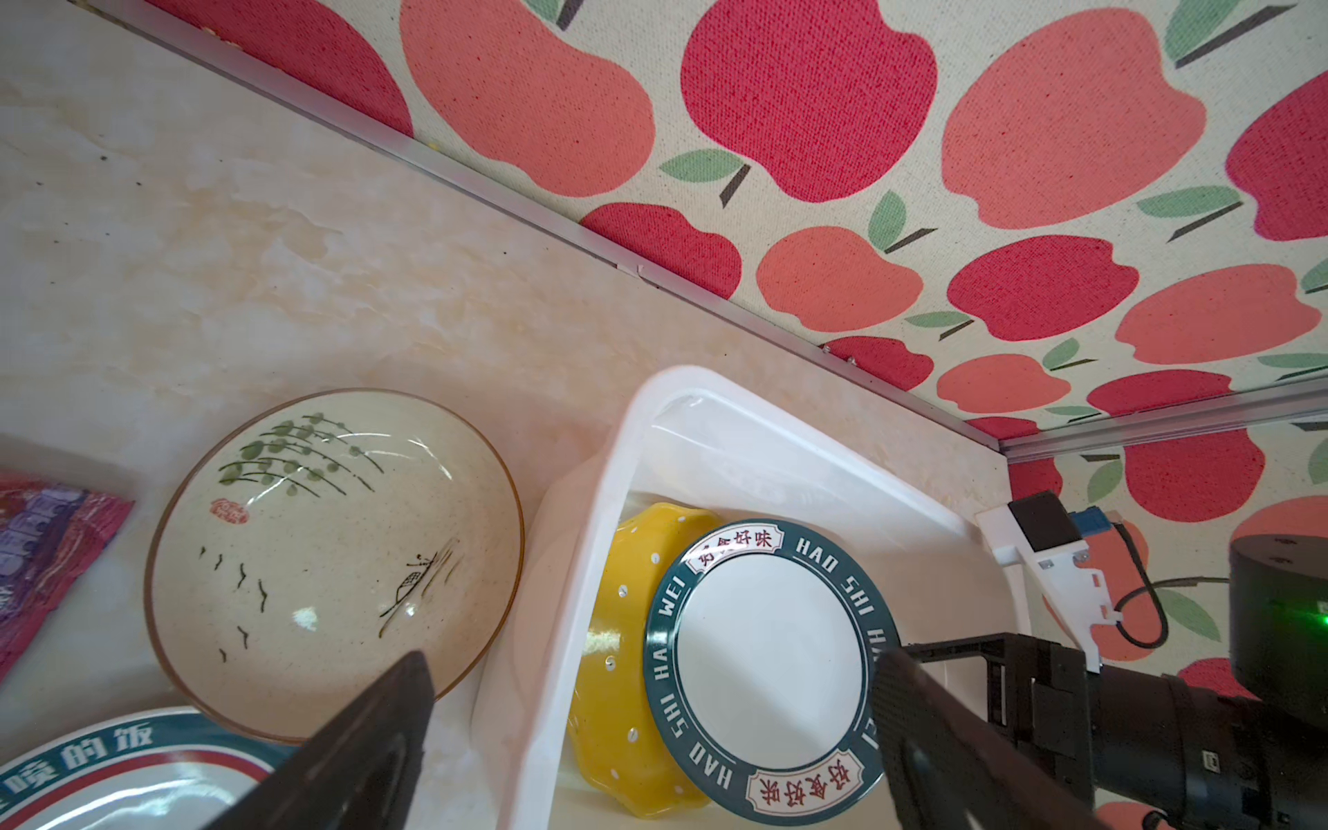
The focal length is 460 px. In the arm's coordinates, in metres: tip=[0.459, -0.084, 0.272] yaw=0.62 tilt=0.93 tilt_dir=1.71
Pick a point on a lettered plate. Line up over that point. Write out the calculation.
Lettered plate: pixel (768, 661)
Where the gripper would land: (454, 605)
Gap right in the image ≈ 0.175 m
Gap up in the image ≈ -0.033 m
Image right, in the arm's axes = (cos(yaw), sin(yaw)) = (cos(0.62), sin(0.62)) = (0.814, 0.581)
Image up, in the arm's axes = (-sin(yaw), cos(yaw)) = (-0.581, 0.814)
Move = gap right · image right + gap up · image up = 0.175 · (0.814, 0.581) + (-0.033) · (-0.581, 0.814) = (0.162, 0.075) m
New position = tip + move = (0.459, -0.084) + (0.162, 0.075) = (0.621, -0.009) m
Length of the move = √(0.162² + 0.075²) = 0.179 m
Lined up before moving (within 0.02 m)? 0.179 ≥ 0.02, so no
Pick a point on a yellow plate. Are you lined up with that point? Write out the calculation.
Yellow plate: pixel (611, 647)
Where the gripper would land: (454, 605)
Gap right in the image ≈ 0.089 m
Gap up in the image ≈ -0.025 m
Image right, in the arm's axes = (cos(yaw), sin(yaw)) = (cos(0.62), sin(0.62)) = (0.814, 0.581)
Image up, in the arm's axes = (-sin(yaw), cos(yaw)) = (-0.581, 0.814)
Move = gap right · image right + gap up · image up = 0.089 · (0.814, 0.581) + (-0.025) · (-0.581, 0.814) = (0.087, 0.031) m
New position = tip + move = (0.459, -0.084) + (0.087, 0.031) = (0.546, -0.053) m
Length of the move = √(0.087² + 0.031²) = 0.092 m
Lined up (within 0.02 m)? 0.092 ≥ 0.02, so no
